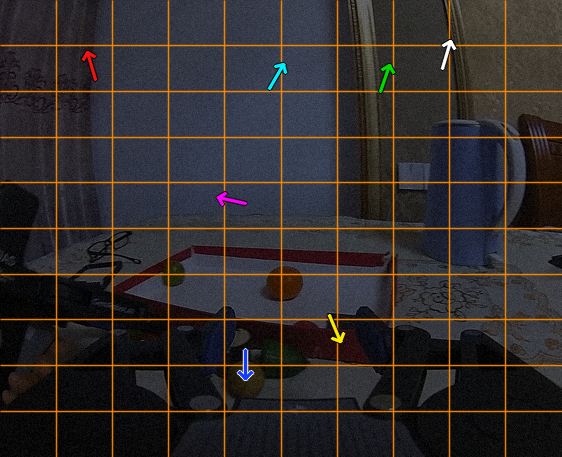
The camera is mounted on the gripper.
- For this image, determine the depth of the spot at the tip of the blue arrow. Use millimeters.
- 203 mm
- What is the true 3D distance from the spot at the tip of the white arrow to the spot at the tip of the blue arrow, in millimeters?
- 1154 mm
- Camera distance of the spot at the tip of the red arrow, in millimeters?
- 1138 mm
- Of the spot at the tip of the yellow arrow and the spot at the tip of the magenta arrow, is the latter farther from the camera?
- yes
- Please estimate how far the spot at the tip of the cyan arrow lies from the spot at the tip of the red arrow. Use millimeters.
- 1040 mm
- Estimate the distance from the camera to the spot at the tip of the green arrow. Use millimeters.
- 886 mm
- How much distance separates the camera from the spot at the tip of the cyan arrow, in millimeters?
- 1035 mm
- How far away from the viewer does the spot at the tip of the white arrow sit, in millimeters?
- 808 mm
